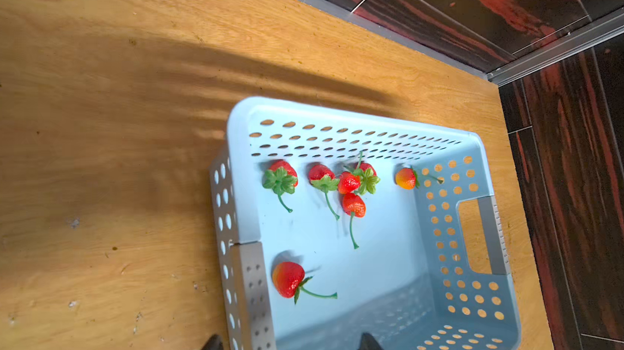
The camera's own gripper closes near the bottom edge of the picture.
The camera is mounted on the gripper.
(1) to point at the light blue basket seen at (x=252, y=287) how must the gripper move in left right and up down
Answer in inches.
Solution: left 0.5 inches and up 0.3 inches
(2) The light blue basket seen at (x=252, y=287) is how far from the camera in inches?
Solution: 4.3 inches
